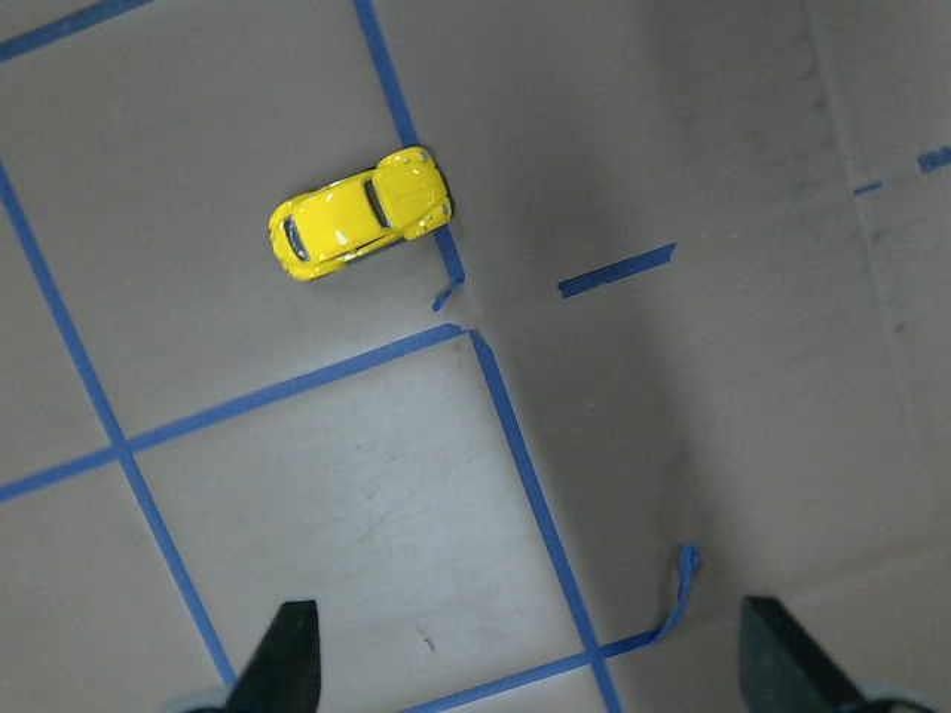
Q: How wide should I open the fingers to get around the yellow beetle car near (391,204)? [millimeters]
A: 42 mm
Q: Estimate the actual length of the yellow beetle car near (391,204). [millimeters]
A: Maybe 106 mm.
